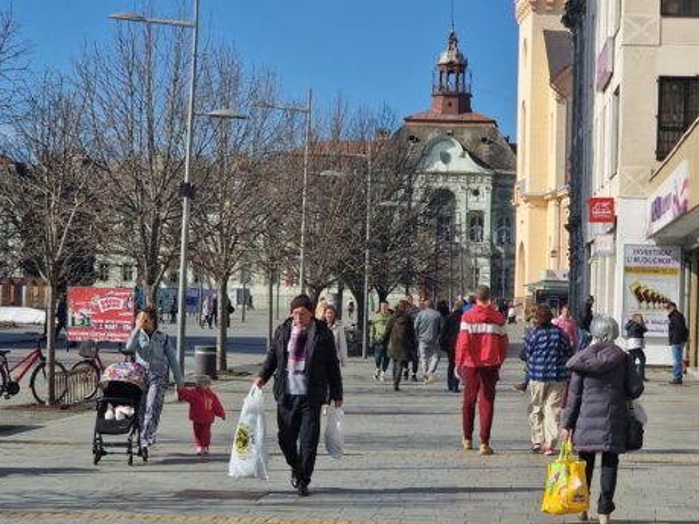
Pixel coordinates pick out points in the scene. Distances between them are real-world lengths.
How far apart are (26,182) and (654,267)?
16.0 m

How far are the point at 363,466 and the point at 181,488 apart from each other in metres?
2.48

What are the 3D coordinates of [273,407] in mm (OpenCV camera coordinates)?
(-1151, 2198, 24225)

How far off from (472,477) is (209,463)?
2.73 meters

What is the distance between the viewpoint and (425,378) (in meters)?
33.4

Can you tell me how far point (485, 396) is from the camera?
1729cm

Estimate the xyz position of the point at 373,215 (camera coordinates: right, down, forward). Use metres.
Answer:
(0.85, -1.62, 55.81)

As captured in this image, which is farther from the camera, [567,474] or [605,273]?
[605,273]

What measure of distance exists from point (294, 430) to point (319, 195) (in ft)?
121

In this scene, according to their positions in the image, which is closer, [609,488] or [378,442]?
[609,488]

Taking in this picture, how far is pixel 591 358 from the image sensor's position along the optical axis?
1186 centimetres

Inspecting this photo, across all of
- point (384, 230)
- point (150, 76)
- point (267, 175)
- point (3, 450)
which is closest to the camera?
point (3, 450)

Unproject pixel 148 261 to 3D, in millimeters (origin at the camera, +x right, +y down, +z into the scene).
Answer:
(-3577, -14, 28540)

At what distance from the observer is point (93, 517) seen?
11784mm

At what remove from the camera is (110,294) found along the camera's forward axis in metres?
25.0

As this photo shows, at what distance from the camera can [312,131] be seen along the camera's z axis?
171 feet

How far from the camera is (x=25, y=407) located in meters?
22.7

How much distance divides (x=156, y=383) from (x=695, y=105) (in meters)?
26.3

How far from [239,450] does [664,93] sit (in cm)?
2825

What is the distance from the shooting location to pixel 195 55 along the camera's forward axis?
26.4 metres

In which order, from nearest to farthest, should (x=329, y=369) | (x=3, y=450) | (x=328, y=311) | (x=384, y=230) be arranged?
(x=329, y=369) < (x=3, y=450) < (x=328, y=311) < (x=384, y=230)

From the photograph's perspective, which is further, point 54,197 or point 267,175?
point 267,175

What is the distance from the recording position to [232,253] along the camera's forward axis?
35581 mm
